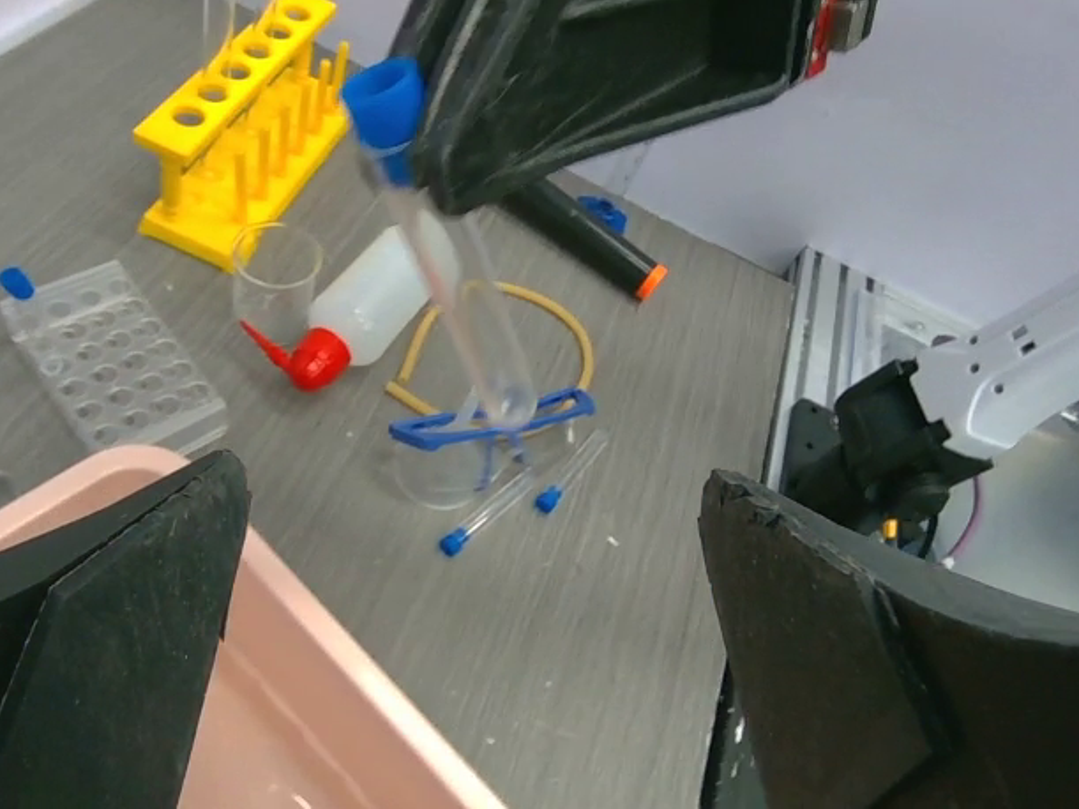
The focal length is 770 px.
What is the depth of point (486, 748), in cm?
43.0
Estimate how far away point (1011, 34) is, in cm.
58.6
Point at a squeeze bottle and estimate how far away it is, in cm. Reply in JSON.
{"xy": [375, 297], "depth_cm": 52.5}
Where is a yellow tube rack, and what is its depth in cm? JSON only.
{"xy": [246, 129], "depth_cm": 57.1}
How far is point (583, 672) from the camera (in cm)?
47.1
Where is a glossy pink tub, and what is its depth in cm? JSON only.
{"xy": [318, 739], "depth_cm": 36.8}
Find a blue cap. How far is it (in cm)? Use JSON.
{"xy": [385, 89], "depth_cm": 12.1}
